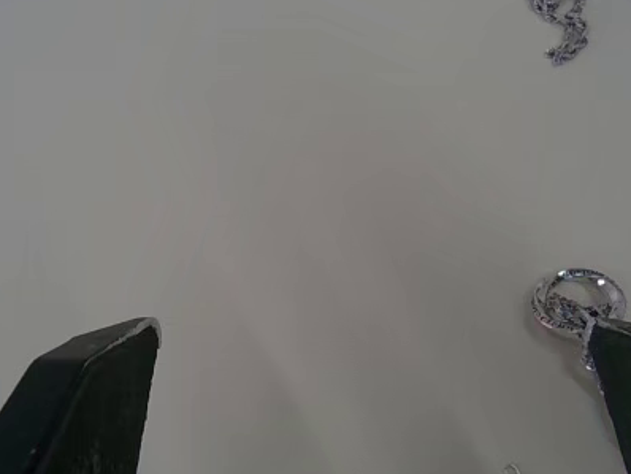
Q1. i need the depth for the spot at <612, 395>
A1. About 3.7 in

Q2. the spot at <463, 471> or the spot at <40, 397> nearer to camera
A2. The spot at <40, 397>

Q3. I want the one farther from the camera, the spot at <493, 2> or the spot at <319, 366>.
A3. The spot at <493, 2>

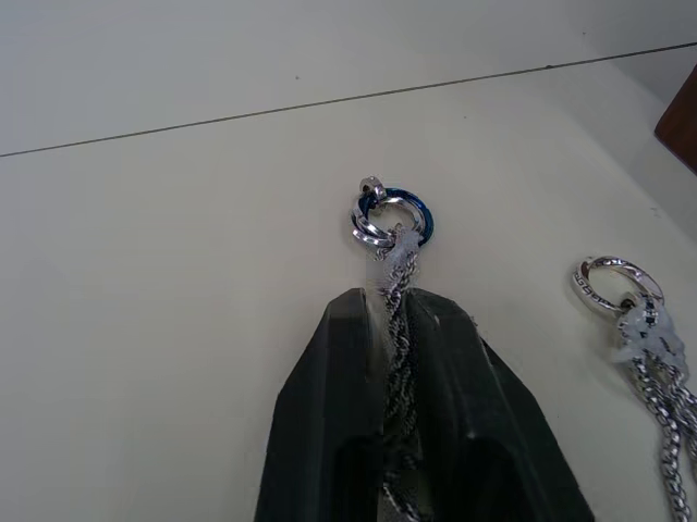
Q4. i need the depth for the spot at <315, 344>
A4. About 3.0 in

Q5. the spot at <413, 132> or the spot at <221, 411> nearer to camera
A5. The spot at <221, 411>

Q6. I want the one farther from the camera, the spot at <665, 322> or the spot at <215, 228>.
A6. The spot at <215, 228>

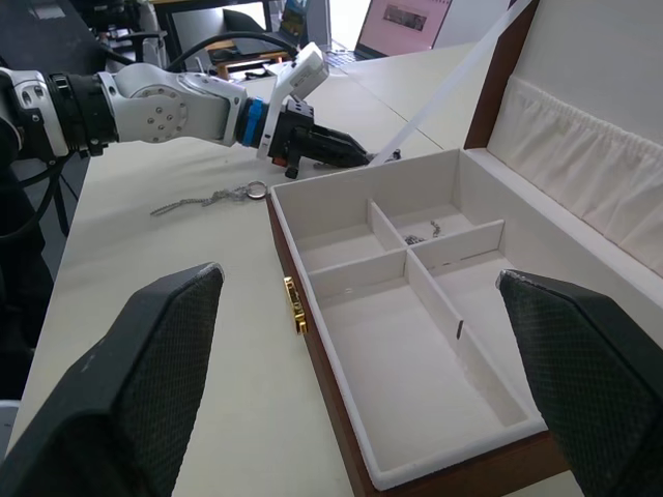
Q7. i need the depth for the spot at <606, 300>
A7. About 2.9 in

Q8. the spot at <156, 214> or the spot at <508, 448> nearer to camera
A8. The spot at <508, 448>

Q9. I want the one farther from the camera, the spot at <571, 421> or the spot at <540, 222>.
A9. The spot at <540, 222>

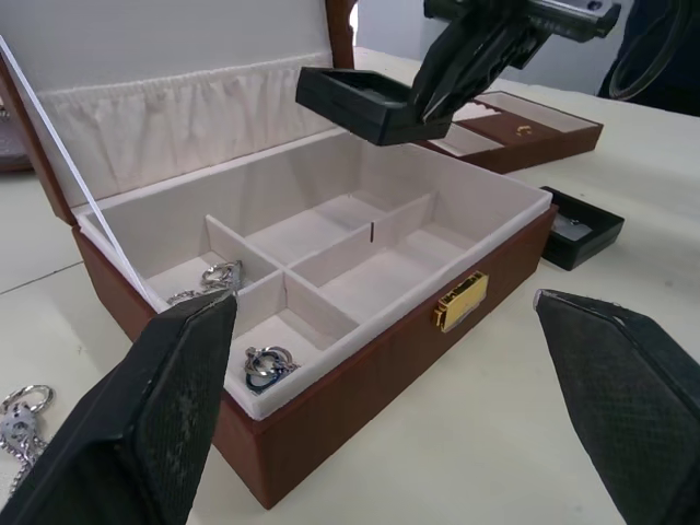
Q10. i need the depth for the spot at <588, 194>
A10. About 15.4 in

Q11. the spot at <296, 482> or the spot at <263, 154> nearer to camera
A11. The spot at <296, 482>

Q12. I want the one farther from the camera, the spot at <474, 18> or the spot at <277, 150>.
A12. The spot at <277, 150>

